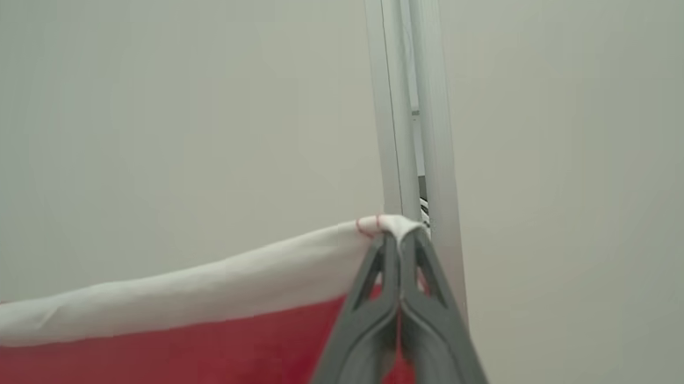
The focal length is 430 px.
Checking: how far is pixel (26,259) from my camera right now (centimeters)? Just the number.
72.7
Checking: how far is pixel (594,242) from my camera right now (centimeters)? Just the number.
37.9
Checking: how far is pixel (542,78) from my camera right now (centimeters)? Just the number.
40.3
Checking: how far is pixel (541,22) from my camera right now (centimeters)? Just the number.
40.0
